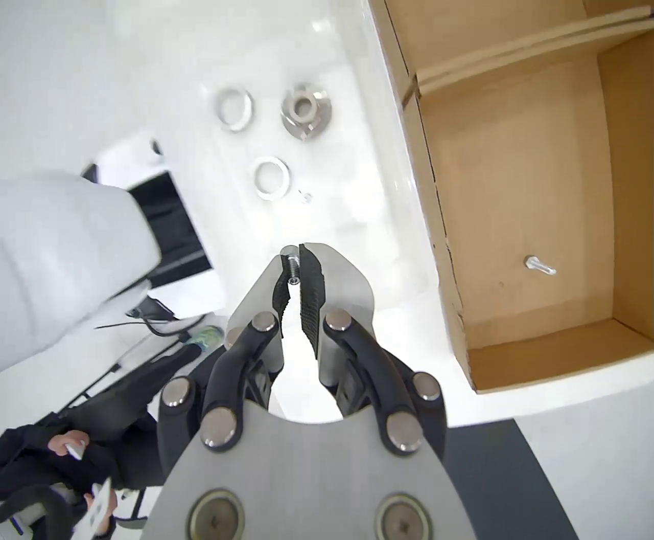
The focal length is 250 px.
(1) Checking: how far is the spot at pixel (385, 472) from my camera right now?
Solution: 5 cm
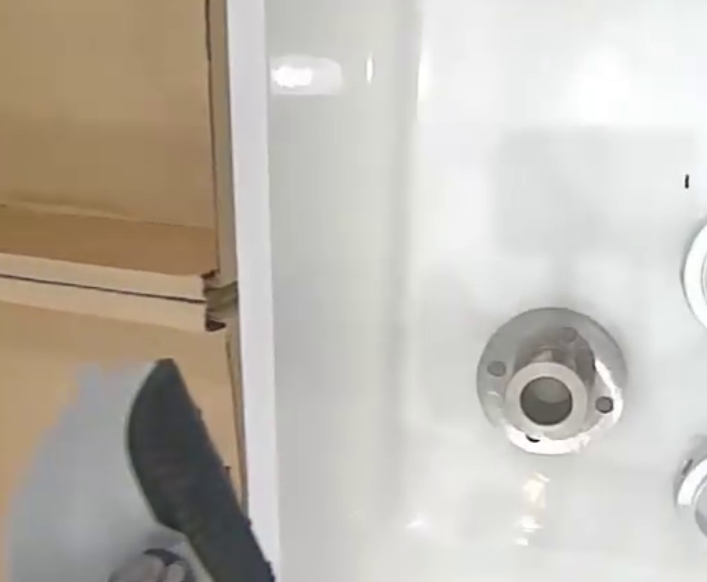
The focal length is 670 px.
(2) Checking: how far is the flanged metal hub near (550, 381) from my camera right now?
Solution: 22 cm
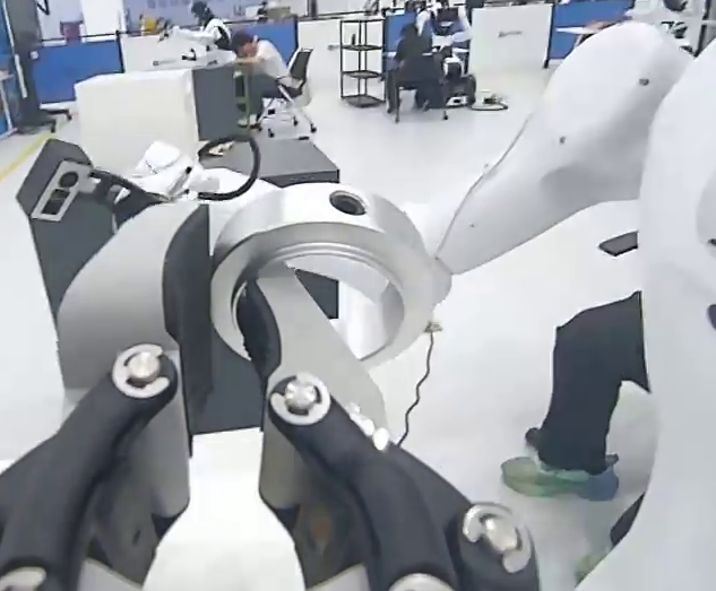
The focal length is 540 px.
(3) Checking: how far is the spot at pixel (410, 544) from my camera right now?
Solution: 7 cm
